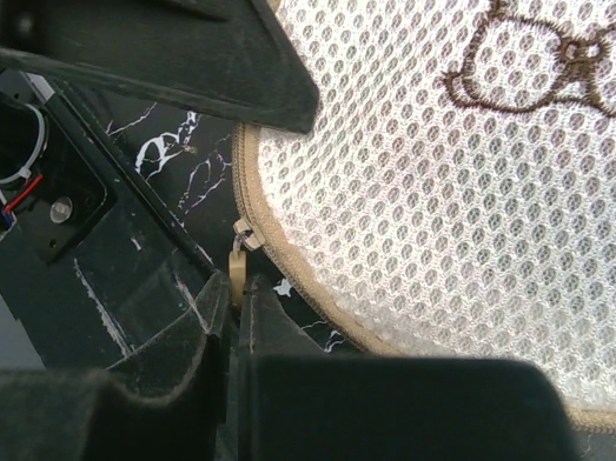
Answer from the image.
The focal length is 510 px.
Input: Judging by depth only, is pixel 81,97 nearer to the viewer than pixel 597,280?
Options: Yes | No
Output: No
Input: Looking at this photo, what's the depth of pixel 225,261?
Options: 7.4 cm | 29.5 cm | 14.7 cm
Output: 29.5 cm
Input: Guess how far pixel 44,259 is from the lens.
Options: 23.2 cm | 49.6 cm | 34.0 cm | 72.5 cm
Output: 34.0 cm
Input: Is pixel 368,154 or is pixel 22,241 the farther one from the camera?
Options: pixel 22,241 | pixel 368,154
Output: pixel 22,241
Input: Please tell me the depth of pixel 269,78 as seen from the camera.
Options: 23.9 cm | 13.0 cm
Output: 13.0 cm
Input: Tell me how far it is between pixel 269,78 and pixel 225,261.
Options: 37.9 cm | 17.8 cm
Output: 17.8 cm
